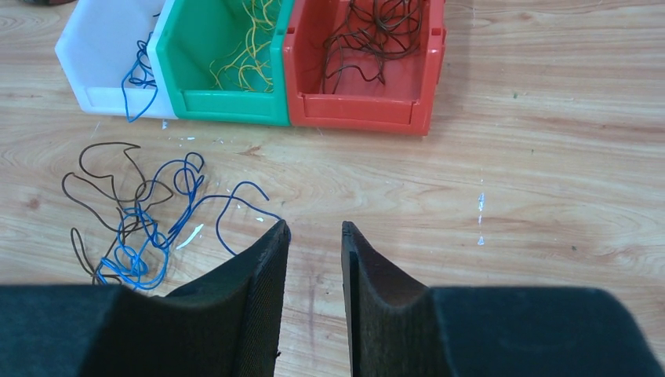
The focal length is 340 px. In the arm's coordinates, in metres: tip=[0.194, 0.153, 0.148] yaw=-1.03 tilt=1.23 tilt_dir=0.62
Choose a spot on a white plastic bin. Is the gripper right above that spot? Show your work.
White plastic bin: pixel (109, 23)
Where the gripper would land: (359, 268)
Error right in the picture ≈ -0.265 m
Error up in the picture ≈ 0.263 m
Picture right, in the arm's axes = (cos(yaw), sin(yaw)) = (cos(-1.03), sin(-1.03)) = (0.515, -0.857)
Picture up, in the arm's axes = (-sin(yaw), cos(yaw)) = (0.857, 0.515)
Move = error right * picture right + error up * picture up = -0.265 * (0.515, -0.857) + 0.263 * (0.857, 0.515) = (0.089, 0.363) m
Goal = tip + move = (0.194, 0.153) + (0.089, 0.363) = (0.283, 0.516) m
Length of the move = sqrt(0.089^2 + 0.363^2) = 0.374 m
Lined up (within 0.02 m)? 0.374 >= 0.02, so no
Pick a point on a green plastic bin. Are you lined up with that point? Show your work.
Green plastic bin: pixel (208, 23)
Where the gripper would land: (359, 268)
Error right in the picture ≈ -0.144 m
Error up in the picture ≈ 0.245 m
Picture right, in the arm's axes = (cos(yaw), sin(yaw)) = (cos(-1.03), sin(-1.03)) = (0.515, -0.857)
Picture up, in the arm's axes = (-sin(yaw), cos(yaw)) = (0.857, 0.515)
Move = error right * picture right + error up * picture up = -0.144 * (0.515, -0.857) + 0.245 * (0.857, 0.515) = (0.136, 0.250) m
Goal = tip + move = (0.194, 0.153) + (0.136, 0.250) = (0.330, 0.403) m
Length of the move = sqrt(0.136^2 + 0.250^2) = 0.285 m
Lined up (within 0.02 m)? 0.285 >= 0.02, so no
